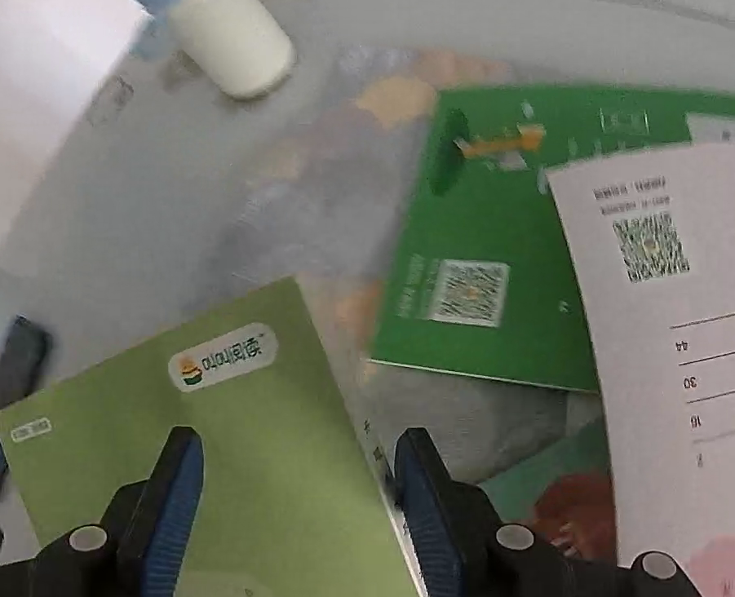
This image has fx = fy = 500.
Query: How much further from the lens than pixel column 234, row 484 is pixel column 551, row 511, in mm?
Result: 34 mm
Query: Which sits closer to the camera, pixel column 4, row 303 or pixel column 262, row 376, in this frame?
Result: Pixel column 262, row 376
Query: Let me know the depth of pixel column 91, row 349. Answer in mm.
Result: 286 mm
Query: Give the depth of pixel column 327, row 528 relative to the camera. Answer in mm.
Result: 115 mm
